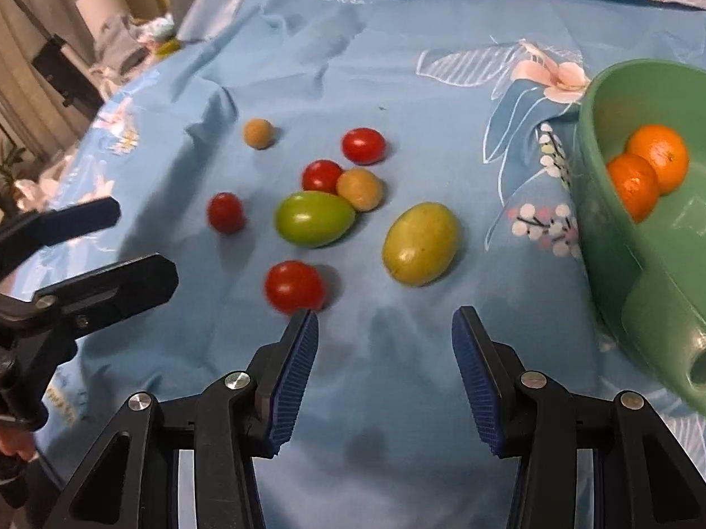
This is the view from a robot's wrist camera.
(1) For a 55 millimetres opening, is the green fruit near column 422, row 242 narrow enough? True or false?
Solution: True
(2) For a 10 millimetres opening, is the yellow fruit near column 359, row 186 narrow enough? True or false?
Solution: False
(3) depth of the yellow fruit near column 359, row 186
Solution: About 199 millimetres
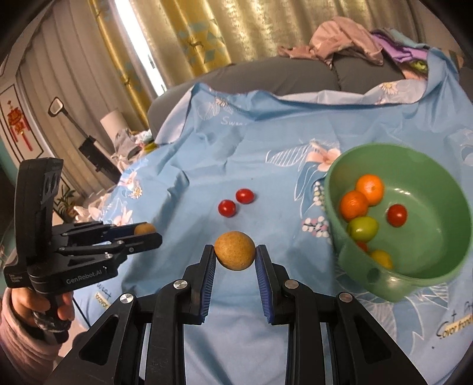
(4) depth of the shiny red tomato near column 244, row 195
Solution: About 294 millimetres
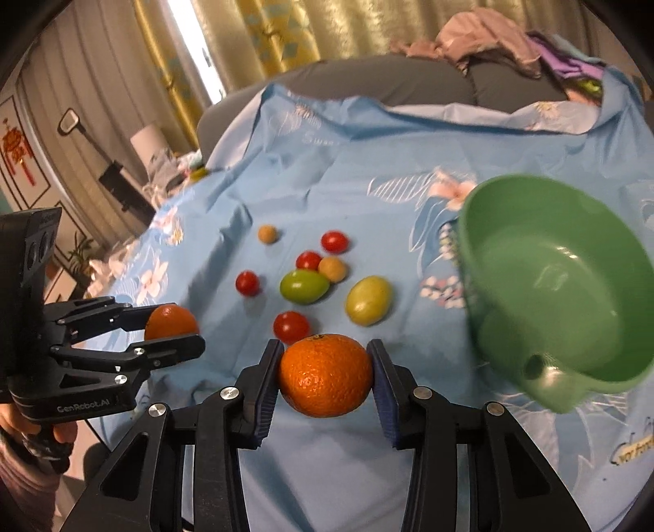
(5) depth of the green fruit near column 368, row 300
Solution: About 194 millimetres
